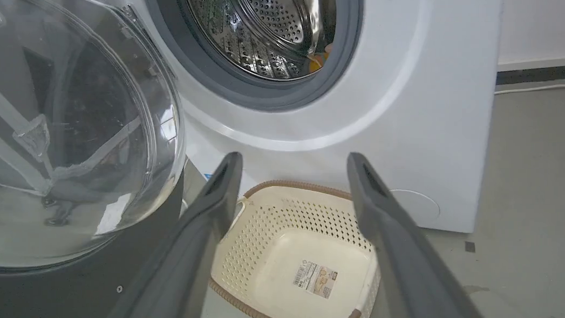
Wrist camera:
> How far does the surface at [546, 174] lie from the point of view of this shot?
The surface at [546, 174] sits about 52.6 cm away.
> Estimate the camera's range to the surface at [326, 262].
I'd estimate 56.5 cm.
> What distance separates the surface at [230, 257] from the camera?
That's 54.5 cm.
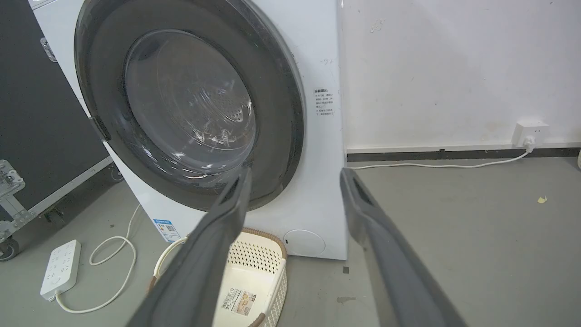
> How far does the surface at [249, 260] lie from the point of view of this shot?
The surface at [249, 260] sits about 64.4 cm away.
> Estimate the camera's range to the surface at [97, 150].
I'd estimate 112.6 cm.
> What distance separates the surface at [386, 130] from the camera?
That's 94.1 cm.
